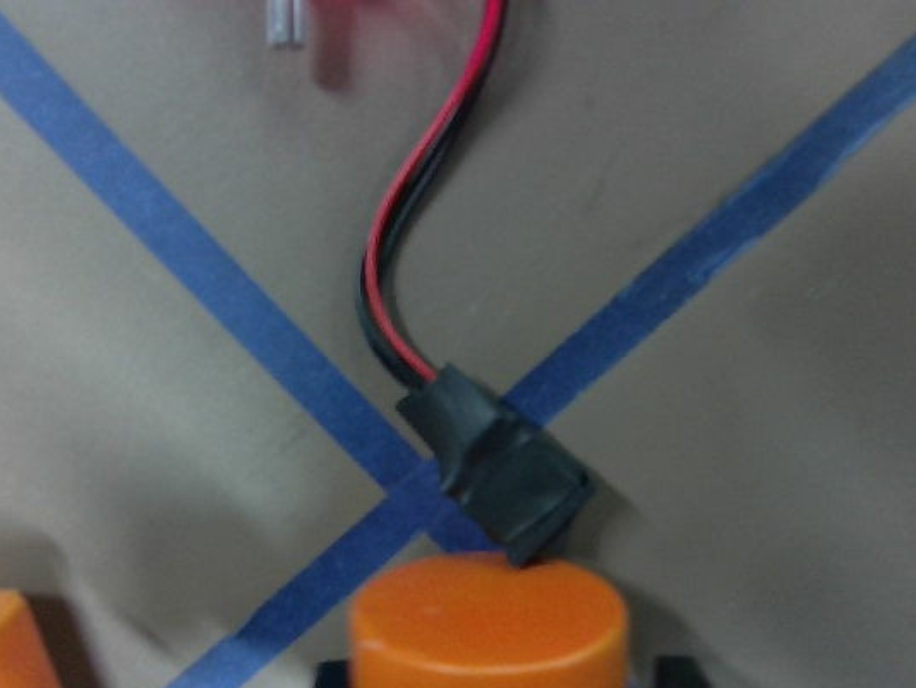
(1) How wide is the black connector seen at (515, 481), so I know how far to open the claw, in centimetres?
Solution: 1.9 cm
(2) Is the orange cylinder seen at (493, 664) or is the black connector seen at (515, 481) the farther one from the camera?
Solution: the black connector
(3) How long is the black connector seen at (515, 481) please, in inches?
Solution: 1.4 in
